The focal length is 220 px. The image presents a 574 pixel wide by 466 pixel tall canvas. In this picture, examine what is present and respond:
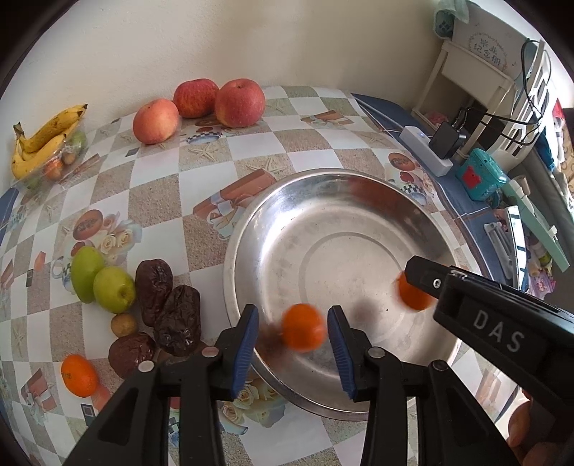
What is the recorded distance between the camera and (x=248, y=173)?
0.234m

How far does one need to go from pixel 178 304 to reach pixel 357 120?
0.416 metres

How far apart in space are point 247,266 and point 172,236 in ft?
0.292

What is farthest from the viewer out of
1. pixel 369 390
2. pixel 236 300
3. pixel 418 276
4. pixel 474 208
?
pixel 474 208

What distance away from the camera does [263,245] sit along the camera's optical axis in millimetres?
192

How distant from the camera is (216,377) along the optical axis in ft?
0.216

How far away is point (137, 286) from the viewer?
0.143m

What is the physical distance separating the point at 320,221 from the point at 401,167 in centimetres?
17.9

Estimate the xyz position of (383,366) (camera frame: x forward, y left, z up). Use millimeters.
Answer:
(66, -33, -41)

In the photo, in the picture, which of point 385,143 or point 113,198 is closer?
point 113,198

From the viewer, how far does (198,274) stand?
7.18 inches

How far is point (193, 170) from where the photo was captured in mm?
226

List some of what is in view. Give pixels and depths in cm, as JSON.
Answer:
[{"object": "blurred small orange", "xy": [303, 332], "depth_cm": 14.5}, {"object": "small brown fruit", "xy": [124, 325], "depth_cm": 13.2}, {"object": "steel bowl", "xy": [248, 229], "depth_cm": 17.4}]

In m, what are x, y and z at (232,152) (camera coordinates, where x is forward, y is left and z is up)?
(0.248, 0.073, 0.125)

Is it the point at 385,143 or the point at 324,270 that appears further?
the point at 385,143

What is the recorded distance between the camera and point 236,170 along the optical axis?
0.233m

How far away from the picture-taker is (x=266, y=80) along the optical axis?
0.358m

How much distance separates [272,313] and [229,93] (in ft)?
0.930
